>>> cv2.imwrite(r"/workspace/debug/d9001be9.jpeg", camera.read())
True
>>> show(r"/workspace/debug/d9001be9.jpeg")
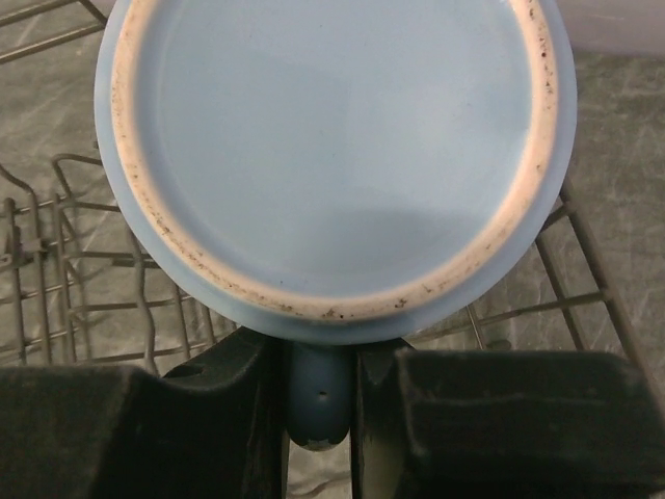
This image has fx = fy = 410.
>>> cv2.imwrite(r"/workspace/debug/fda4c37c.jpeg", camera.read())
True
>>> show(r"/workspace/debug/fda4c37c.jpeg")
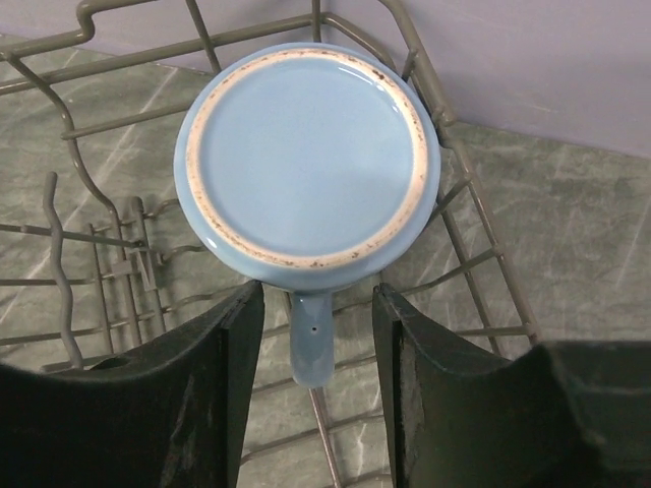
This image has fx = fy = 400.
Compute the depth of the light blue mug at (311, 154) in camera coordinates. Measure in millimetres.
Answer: 145mm
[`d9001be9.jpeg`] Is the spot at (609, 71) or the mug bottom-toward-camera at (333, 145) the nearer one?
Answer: the mug bottom-toward-camera at (333, 145)
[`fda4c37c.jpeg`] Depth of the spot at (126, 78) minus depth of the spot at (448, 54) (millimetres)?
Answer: 55mm
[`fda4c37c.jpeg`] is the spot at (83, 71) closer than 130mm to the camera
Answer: no
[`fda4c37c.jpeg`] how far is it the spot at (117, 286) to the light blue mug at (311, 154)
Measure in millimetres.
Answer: 153mm
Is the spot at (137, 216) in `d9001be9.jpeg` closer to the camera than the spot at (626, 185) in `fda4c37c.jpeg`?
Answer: yes
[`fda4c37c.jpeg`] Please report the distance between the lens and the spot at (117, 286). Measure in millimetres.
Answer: 227mm
